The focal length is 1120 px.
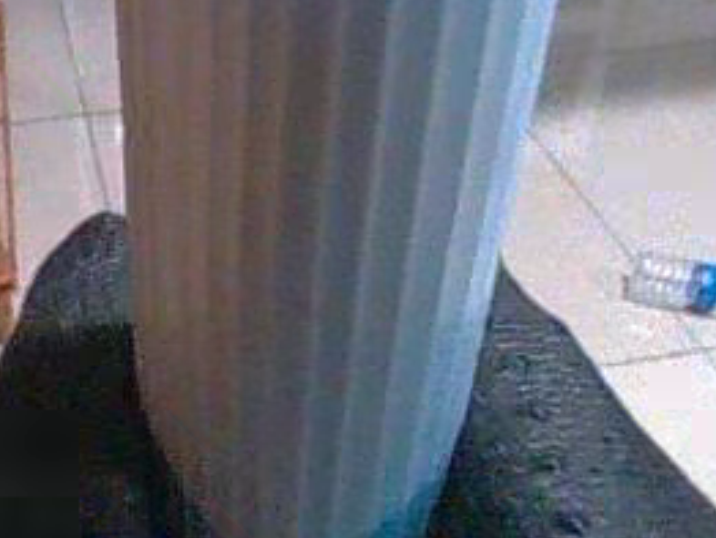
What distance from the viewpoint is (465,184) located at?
2.32 inches

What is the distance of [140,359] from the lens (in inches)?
2.79

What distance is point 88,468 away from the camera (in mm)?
66

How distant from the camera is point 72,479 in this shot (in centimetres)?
6.5

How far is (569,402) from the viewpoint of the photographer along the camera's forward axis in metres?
0.082

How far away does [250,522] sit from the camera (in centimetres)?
6.7

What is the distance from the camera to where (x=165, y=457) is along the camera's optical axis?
0.069m

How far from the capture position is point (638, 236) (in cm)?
124.7

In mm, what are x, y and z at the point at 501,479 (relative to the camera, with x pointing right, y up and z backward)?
(9, -13, -73)

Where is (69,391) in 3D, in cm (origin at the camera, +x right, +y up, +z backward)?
(-1.9, -0.8, -7.4)

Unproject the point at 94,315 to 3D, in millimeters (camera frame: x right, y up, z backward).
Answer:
(-20, -4, -82)

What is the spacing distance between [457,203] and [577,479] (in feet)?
0.078

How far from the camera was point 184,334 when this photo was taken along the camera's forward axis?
6.5cm
